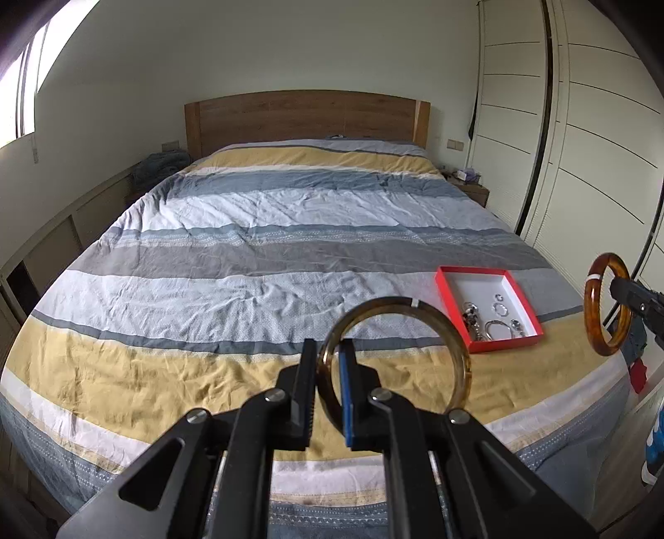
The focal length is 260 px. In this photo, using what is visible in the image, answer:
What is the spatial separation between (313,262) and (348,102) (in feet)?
5.12

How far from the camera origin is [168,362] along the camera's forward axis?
344 millimetres

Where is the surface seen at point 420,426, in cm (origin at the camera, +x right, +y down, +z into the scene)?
(2.7, 4.3, 6.2)

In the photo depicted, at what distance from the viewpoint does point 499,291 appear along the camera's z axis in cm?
51.8

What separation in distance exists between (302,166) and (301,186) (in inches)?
14.29

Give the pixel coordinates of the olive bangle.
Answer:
(457, 365)

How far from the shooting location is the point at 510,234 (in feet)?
2.63

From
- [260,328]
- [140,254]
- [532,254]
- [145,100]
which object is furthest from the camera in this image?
[145,100]

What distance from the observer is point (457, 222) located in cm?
84.5

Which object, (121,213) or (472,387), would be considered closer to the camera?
(472,387)

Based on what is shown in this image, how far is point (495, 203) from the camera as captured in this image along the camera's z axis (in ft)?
5.33

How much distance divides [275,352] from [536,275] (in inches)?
29.39

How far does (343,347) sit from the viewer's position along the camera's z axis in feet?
0.35

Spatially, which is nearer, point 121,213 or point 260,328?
point 260,328

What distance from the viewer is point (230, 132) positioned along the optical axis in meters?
1.55

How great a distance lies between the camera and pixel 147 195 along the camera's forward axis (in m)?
0.91

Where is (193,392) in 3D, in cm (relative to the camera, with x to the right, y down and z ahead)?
(-20.1, 16.8, 31.2)

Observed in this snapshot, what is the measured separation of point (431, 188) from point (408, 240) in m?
0.67
